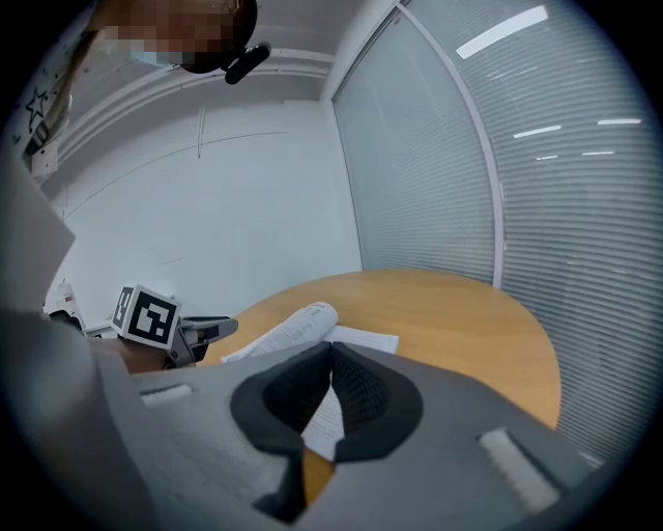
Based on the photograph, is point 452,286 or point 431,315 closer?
point 431,315

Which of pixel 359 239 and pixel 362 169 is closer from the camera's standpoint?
pixel 362 169

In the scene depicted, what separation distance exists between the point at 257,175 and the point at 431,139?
144.0cm

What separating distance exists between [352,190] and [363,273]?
851 millimetres

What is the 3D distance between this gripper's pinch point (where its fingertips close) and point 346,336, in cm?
27.2

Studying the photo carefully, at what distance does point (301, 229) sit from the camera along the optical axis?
149.4 centimetres

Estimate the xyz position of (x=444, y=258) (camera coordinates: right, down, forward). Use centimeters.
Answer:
(57.6, -2.8, 70.7)

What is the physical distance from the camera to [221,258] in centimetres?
127.1

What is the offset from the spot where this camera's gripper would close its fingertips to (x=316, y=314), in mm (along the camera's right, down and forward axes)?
(-35, 73, 270)

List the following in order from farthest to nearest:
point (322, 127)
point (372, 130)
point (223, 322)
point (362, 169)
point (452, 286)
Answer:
point (322, 127) → point (362, 169) → point (372, 130) → point (452, 286) → point (223, 322)

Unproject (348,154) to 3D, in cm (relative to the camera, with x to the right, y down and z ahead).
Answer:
(14.0, -100.6, 125.2)

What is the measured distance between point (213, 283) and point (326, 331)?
1431 millimetres

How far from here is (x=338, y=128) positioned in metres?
1.26

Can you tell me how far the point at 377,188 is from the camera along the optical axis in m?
1.05

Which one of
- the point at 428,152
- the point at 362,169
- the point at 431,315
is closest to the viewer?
the point at 431,315

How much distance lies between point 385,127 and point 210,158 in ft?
5.19

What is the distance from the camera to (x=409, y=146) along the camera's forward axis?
70.4 centimetres

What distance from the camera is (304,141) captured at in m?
1.41

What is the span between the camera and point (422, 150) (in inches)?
25.57

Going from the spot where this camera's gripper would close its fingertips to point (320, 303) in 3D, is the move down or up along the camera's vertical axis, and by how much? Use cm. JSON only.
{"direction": "down", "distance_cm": 5.3}

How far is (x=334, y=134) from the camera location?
133.7cm

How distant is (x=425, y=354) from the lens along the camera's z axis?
26.6 centimetres

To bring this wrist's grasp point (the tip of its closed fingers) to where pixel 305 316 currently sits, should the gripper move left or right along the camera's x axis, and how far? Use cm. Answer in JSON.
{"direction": "left", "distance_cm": 6.2}

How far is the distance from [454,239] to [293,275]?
1.33 metres

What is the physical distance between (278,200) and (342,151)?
0.78 metres

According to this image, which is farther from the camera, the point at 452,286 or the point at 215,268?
the point at 215,268

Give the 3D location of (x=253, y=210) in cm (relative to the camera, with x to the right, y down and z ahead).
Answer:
(-74.9, -50.8, 132.8)
